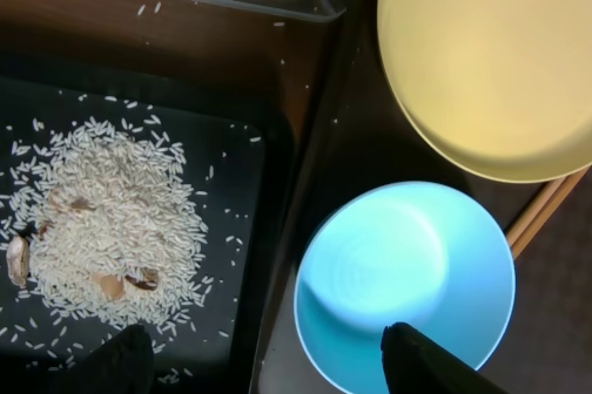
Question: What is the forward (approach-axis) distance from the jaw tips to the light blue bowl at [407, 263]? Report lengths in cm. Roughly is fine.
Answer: I'd say 13 centimeters.

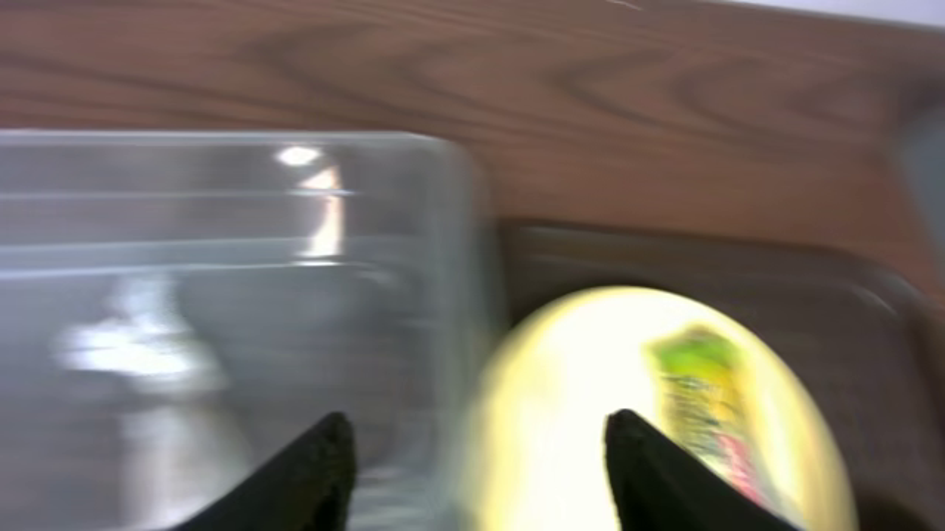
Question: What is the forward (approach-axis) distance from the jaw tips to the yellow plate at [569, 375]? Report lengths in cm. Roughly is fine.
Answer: I'd say 13 centimeters.

